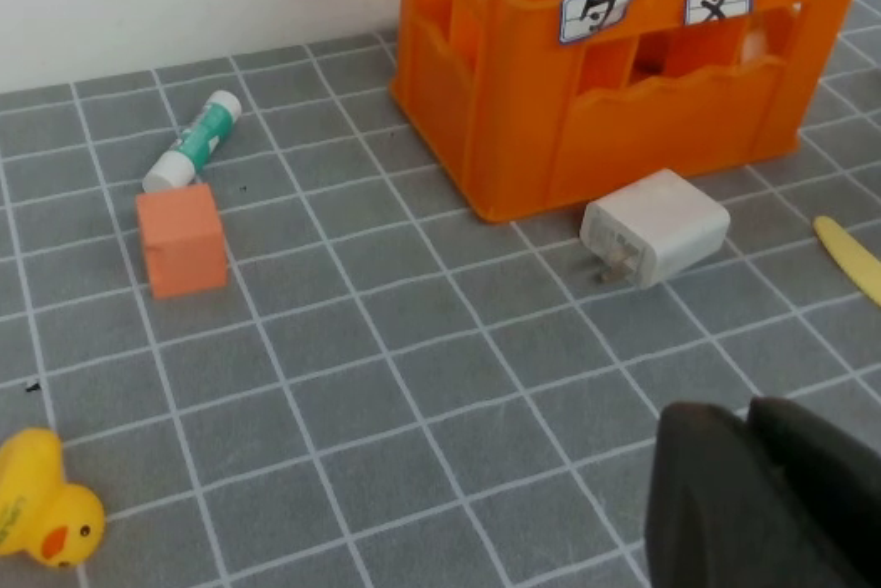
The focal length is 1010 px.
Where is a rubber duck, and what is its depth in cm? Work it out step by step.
Position in the image: (27, 508)
Endpoints: (29, 553), (52, 433)
Apparent span = sqrt((52 - 29)^2 + (553 - 433)^2) = 122 px
Actual span ≈ 4.3 cm
Distance = focal length * actual span / apparent span = 1010 * 4.3 / 122 = 35.6 cm
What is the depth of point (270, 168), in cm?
56.4
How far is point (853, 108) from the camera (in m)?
0.638
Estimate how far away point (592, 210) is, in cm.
52.7
